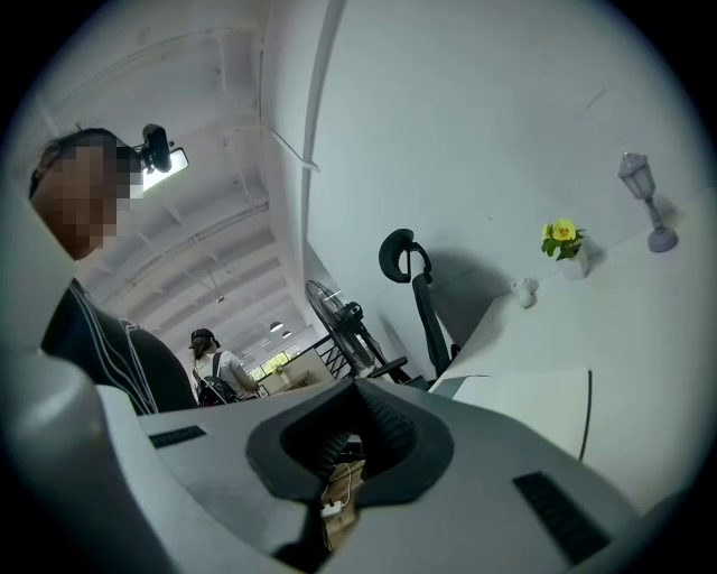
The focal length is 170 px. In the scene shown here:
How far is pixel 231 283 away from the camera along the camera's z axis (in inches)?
133.28

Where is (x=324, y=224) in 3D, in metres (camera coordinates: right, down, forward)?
(-0.298, -0.541, 1.398)

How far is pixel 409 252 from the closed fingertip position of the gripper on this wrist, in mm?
540

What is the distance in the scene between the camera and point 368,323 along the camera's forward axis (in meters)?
1.686

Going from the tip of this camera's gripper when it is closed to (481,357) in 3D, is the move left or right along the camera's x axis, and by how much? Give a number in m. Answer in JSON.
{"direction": "right", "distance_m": 0.292}

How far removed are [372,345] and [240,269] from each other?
362.1cm

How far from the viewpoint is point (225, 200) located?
6.492 ft

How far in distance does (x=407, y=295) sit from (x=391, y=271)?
0.548 m

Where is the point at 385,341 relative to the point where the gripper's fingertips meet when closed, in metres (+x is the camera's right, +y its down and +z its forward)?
(0.263, 0.458, 1.435)

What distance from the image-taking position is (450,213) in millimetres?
531

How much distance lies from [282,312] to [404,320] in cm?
446.5

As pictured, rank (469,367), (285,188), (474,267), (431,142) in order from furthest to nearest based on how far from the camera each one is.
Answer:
(285,188) → (474,267) → (431,142) → (469,367)

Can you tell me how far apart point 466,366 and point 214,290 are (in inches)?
177.41

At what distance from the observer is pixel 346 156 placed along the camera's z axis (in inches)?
30.42

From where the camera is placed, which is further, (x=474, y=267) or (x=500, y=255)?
(x=474, y=267)

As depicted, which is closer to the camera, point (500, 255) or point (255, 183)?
point (500, 255)

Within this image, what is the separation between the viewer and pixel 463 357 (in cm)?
37.8

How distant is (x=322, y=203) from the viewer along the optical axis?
1233mm

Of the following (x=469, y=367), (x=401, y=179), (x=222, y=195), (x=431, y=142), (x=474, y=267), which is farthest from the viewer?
(x=222, y=195)

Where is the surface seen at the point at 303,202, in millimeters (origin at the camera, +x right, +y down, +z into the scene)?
(-504, -768, 1396)

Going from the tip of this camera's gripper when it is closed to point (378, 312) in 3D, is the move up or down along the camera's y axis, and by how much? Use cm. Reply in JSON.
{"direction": "down", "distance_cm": 15.5}

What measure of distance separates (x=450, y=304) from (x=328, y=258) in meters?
1.266

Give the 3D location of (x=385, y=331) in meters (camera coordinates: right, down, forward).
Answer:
(0.239, 0.387, 1.446)

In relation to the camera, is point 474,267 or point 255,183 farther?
point 255,183

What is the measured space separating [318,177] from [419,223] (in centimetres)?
86.3

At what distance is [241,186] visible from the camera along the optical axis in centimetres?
199.8

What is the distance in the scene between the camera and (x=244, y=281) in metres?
3.517
